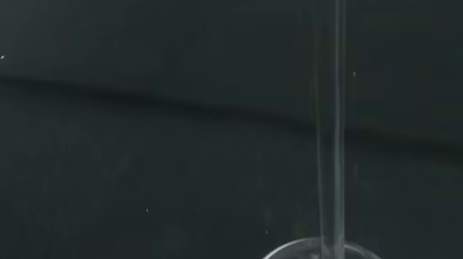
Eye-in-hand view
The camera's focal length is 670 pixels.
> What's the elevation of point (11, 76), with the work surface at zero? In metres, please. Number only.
0.000
